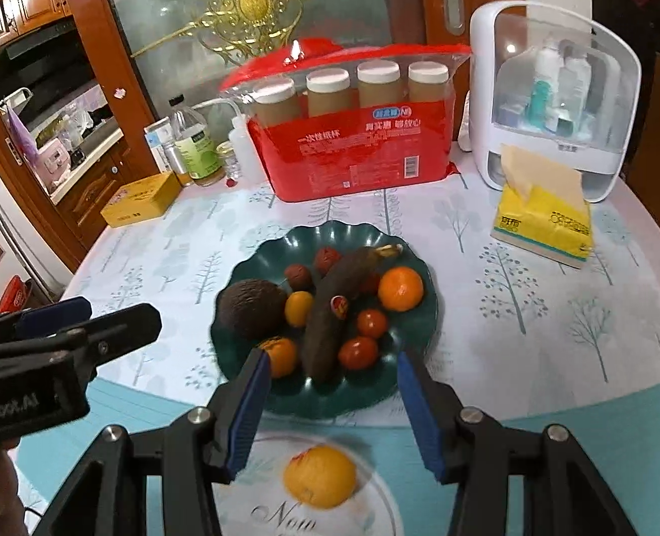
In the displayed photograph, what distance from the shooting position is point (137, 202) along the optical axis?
0.525 meters

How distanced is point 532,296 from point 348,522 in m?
0.299

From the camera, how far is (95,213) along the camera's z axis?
1176 mm

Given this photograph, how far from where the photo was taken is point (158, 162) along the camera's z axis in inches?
23.65

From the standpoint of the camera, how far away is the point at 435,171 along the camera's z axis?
1.437 ft

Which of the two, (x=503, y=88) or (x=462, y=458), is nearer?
(x=462, y=458)

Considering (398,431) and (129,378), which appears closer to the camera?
(398,431)

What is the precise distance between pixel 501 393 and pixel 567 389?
0.249 ft

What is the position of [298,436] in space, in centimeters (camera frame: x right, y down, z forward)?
(-3.0, 15.3, 25.0)

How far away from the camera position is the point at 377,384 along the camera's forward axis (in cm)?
25.3

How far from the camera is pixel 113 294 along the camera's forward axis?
0.425 meters

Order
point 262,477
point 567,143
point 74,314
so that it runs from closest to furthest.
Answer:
point 74,314, point 262,477, point 567,143

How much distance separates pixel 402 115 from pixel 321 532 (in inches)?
18.19

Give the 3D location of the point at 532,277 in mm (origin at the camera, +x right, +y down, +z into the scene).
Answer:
(240, 10, 309)

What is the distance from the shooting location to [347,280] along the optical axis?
0.297 meters

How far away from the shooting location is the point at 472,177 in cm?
45.0

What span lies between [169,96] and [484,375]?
0.755 meters

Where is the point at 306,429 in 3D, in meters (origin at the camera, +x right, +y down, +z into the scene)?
(-0.022, 0.147, 0.253)

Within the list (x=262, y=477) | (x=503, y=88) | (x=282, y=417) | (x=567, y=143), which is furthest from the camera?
(x=503, y=88)

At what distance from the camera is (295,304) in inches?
12.03

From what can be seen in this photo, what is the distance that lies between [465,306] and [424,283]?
0.177 feet

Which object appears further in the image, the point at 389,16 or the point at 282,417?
the point at 389,16

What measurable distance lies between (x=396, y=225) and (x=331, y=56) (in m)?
0.240
